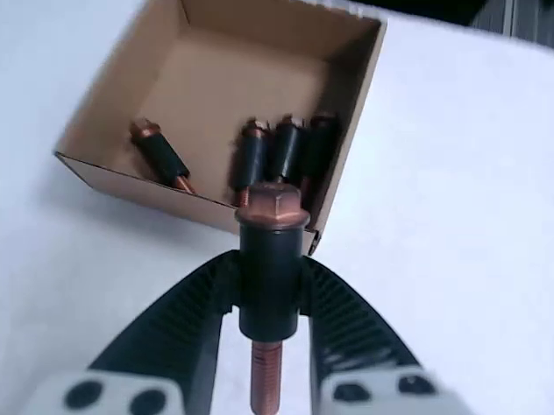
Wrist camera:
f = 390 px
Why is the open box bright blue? The open box is not bright blue; it is brown.
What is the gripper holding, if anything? The gripper is holding a copper-coloured bolt fitted with a black sleeve.
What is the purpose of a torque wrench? A torque wrench is used to tighten a fastener to a specified torque.
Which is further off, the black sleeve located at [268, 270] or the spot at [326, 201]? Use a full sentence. Of the black sleeve located at [268, 270] and the spot at [326, 201], the more remote from the camera is the spot at [326, 201].
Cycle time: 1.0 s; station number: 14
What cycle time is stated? 1.0 s
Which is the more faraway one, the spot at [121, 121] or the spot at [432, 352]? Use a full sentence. Out of the spot at [121, 121] and the spot at [432, 352], the one further from the camera is the spot at [121, 121].
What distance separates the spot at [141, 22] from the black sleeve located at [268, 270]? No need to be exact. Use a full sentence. The real-world distance between the spot at [141, 22] and the black sleeve located at [268, 270] is approximately 8 inches.
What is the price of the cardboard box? The photo cannot show that.
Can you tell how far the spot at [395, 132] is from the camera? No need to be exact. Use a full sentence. The estimated depth of the spot at [395, 132] from the camera is 12 inches.
